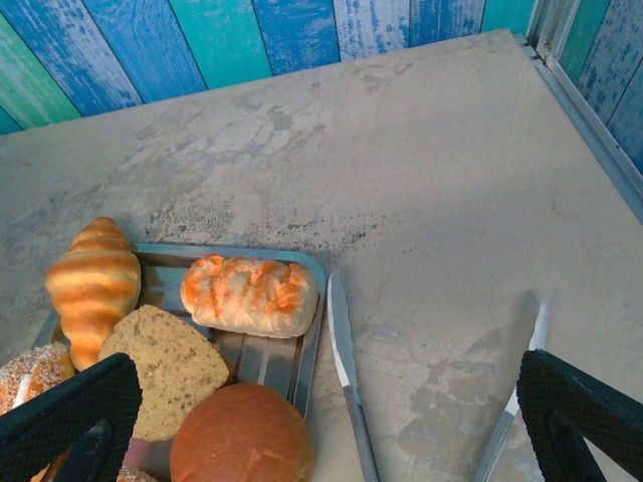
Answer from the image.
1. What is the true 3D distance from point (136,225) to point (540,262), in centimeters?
~39.9 cm
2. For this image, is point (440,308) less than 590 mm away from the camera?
Yes
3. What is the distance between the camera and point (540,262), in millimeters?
~332 mm
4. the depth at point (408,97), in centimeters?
~46.5 cm
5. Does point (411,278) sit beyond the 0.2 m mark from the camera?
Yes
